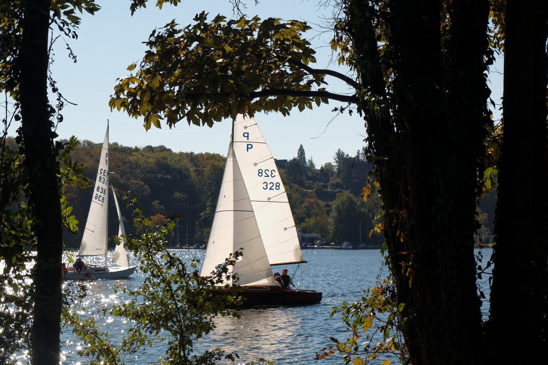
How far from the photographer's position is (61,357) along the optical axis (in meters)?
30.2

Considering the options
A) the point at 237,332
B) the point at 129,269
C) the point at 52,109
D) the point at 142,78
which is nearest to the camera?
the point at 52,109

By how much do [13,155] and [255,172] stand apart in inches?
1472

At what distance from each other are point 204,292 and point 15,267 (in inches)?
114

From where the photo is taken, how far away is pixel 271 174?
149ft

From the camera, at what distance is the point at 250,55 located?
28.7 feet

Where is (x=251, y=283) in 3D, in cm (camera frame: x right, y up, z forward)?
(-98, -434, 4391)

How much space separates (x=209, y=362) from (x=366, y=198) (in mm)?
2117

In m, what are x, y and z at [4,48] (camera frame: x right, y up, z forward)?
(-2.02, 1.01, 7.64)

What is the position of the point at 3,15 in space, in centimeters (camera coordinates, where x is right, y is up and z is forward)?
(-198, 123, 746)

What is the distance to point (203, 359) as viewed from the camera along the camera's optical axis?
30.7 feet

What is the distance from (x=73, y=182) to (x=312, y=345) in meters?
28.3

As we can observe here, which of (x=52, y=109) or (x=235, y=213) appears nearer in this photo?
(x=52, y=109)

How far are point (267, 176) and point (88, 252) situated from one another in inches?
956

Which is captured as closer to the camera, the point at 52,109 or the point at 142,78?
the point at 52,109

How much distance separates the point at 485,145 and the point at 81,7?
3.37 metres

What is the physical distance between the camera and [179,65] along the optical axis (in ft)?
29.7

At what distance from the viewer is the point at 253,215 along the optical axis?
4316cm

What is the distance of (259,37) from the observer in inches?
335

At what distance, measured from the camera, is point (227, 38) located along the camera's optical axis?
930cm

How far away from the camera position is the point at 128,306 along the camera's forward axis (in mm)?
10664

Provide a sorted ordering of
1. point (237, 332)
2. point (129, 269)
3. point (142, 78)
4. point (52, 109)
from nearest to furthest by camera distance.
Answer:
point (52, 109) → point (142, 78) → point (237, 332) → point (129, 269)
